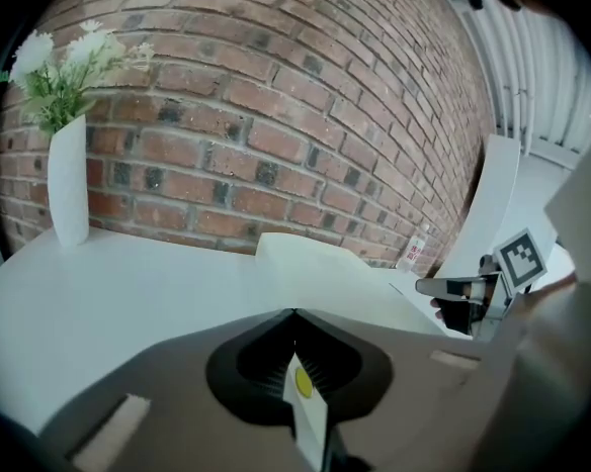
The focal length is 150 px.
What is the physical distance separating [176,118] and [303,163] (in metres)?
0.24

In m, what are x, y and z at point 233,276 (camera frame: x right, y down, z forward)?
(-0.108, 0.070, 0.249)

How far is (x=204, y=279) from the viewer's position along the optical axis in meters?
0.22

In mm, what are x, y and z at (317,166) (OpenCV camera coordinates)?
(44, -143, 295)

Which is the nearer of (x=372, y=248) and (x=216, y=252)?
(x=216, y=252)

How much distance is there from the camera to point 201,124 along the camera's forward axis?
0.19m

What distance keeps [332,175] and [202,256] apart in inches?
12.23

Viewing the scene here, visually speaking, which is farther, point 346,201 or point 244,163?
point 346,201

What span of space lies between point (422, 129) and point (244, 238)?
622 mm

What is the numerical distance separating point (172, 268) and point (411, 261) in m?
0.77

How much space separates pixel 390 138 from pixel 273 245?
1.310 feet

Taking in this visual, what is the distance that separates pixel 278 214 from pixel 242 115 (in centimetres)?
19.5

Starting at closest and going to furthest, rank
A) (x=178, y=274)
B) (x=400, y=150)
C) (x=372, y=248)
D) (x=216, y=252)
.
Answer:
(x=178, y=274) → (x=216, y=252) → (x=400, y=150) → (x=372, y=248)

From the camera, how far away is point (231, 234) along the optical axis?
0.29m

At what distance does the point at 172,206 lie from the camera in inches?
8.97

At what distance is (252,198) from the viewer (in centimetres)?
27.8

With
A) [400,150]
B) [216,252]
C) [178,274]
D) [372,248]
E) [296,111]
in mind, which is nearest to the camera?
[178,274]

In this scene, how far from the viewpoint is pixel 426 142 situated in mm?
374

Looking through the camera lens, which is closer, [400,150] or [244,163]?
[244,163]

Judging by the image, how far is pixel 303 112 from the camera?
0.24 m

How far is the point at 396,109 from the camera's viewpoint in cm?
28.9

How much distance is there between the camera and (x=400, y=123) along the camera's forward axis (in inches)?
12.26

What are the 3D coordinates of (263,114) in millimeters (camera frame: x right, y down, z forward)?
(-55, -207, 218)
